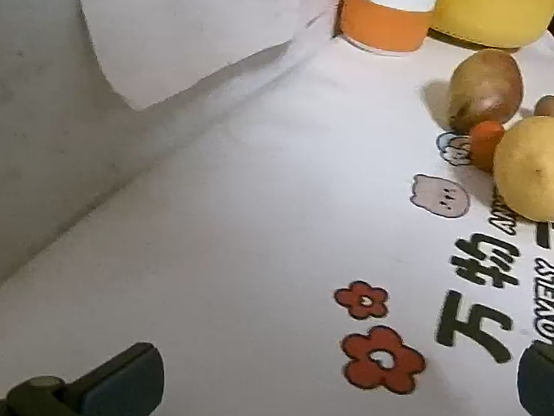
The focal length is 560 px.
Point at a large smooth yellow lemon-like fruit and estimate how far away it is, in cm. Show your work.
Pixel: (542, 158)
Endpoints: (543, 116), (543, 221)
Size in pixels = 221 - 116 = 105 px
Actual size ≈ 5.4 cm
Distance = focal length * actual size / size in pixels = 560 * 5.4 / 105 = 28.8 cm
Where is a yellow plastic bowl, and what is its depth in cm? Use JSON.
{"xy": [487, 3], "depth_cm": 49.0}
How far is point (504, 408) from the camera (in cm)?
18.6
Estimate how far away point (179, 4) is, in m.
0.226
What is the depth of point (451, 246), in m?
0.261
